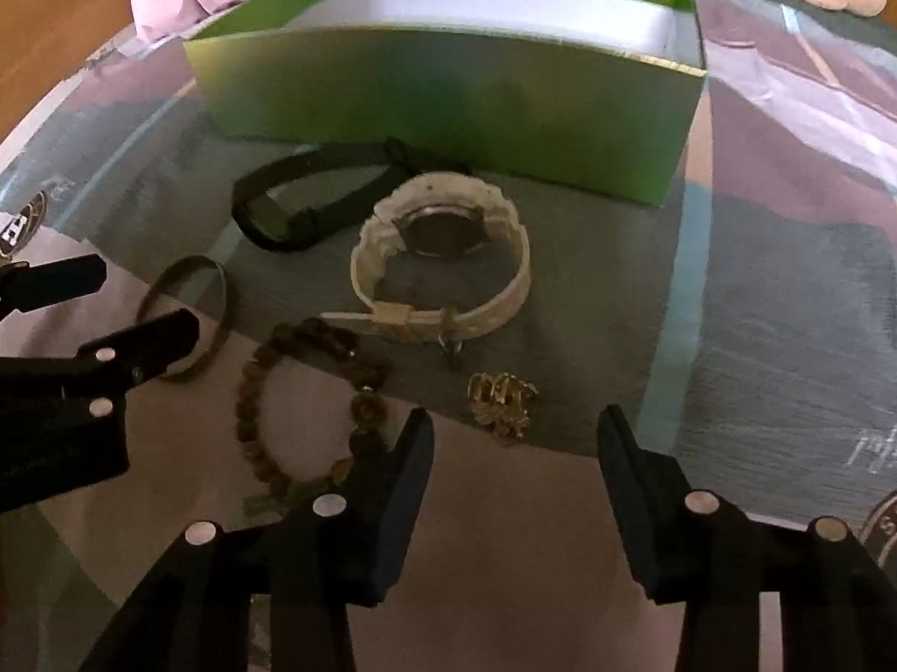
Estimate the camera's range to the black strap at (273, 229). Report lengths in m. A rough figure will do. Around 0.17 m
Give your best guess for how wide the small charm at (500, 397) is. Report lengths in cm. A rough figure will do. Around 2 cm
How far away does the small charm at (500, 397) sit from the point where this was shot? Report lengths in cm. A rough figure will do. Around 14 cm
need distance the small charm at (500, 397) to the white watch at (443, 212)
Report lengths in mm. Around 68 mm
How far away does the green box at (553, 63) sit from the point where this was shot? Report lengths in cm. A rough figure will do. Around 15 cm
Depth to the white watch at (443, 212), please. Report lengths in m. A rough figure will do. Around 0.16 m
